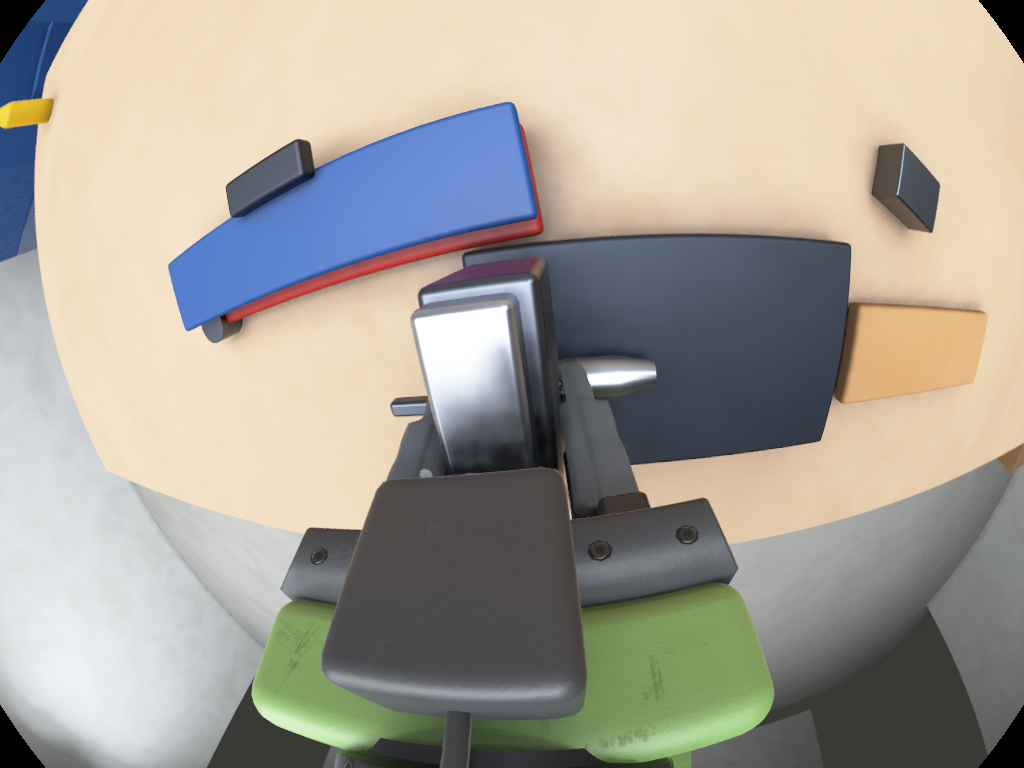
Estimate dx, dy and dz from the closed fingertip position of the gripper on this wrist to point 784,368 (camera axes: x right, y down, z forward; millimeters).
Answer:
(154, -15, 8)

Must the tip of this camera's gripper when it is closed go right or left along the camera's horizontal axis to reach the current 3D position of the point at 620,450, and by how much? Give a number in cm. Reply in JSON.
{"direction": "right", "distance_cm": 3.1}

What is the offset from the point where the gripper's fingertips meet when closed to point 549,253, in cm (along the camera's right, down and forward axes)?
(1.8, -6.7, 0.4)

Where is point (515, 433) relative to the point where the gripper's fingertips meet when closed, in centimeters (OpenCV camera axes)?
(0.1, 0.7, -5.9)

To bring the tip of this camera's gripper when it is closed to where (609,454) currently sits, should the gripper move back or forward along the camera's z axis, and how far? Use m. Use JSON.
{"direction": "back", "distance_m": 0.060}

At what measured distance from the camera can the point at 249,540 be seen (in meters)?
1.809

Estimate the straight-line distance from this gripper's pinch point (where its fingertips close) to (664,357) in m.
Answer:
0.082

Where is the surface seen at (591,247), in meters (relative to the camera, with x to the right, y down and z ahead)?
(0.037, -0.063, 0.158)

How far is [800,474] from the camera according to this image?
21.6cm

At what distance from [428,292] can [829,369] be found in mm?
224

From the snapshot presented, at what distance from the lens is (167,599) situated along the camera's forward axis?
83.65 inches

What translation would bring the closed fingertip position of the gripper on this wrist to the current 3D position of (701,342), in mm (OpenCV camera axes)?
(97, -28, 10)

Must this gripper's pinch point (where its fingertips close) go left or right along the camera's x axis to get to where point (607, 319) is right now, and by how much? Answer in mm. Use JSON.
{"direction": "right", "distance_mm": 47}

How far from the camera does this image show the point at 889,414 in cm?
18.3

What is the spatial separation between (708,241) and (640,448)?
0.389 feet

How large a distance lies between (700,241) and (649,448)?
117 millimetres

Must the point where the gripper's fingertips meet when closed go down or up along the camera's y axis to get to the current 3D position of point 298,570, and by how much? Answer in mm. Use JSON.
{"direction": "down", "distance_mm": 35}

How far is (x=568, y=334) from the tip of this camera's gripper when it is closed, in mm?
46

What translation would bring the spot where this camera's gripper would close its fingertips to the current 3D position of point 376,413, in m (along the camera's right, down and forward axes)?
(-0.094, 0.014, 0.082)

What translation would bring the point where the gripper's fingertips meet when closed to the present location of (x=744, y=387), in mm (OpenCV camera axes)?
(129, -5, 16)
